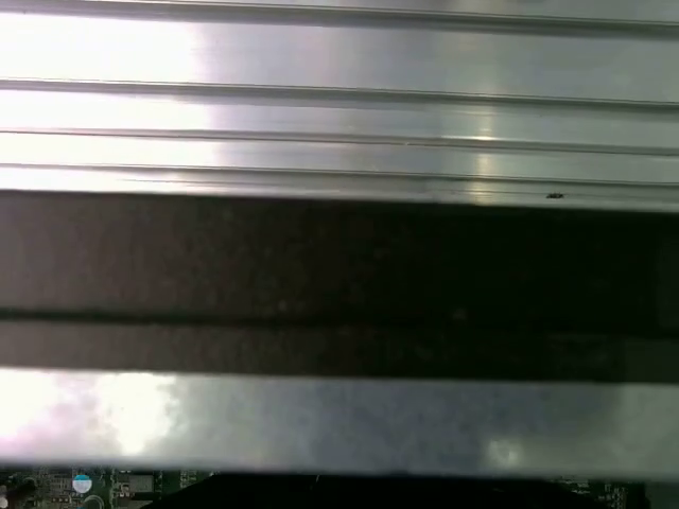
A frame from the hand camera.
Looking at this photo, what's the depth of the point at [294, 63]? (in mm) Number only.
202

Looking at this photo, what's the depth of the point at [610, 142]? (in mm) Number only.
208

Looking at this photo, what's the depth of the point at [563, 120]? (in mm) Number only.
207

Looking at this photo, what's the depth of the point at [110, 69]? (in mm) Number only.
200

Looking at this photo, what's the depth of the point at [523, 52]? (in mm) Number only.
203

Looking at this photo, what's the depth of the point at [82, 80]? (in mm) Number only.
201

